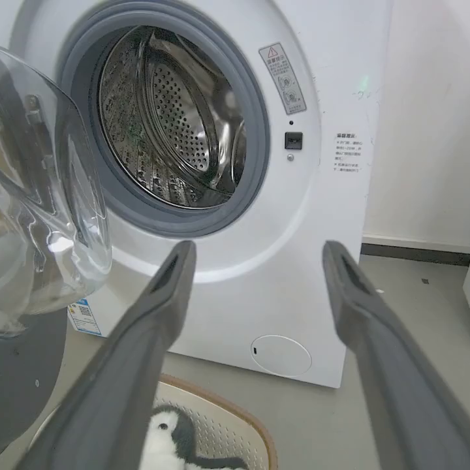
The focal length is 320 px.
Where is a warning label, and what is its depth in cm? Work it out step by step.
Location: (273, 56)
Edge pixels: (269, 45), (298, 111)
Span in the image = sqrt((298 - 269)^2 + (111 - 45)^2) = 72 px
Physical span ≈ 8.0 cm
Depth = focal length * physical span / span in the image = 320 * 8.0 / 72 = 35.6 cm
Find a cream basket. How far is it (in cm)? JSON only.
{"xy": [232, 436], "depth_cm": 45.4}
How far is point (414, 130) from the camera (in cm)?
79.9
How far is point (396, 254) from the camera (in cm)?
96.2
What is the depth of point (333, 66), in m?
0.338
